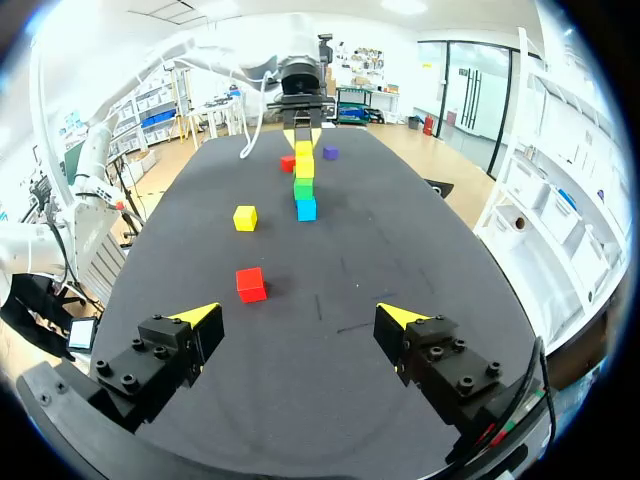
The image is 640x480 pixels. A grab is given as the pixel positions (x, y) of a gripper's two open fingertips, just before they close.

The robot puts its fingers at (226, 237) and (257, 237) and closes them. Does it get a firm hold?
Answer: No

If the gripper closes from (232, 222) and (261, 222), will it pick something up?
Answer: Yes

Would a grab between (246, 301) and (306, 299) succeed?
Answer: No

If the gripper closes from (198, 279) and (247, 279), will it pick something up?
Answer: No

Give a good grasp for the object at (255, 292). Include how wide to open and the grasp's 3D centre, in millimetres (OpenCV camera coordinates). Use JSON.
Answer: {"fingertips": [[233, 292], [273, 285]], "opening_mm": 52, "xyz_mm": [-66, 71, 252]}

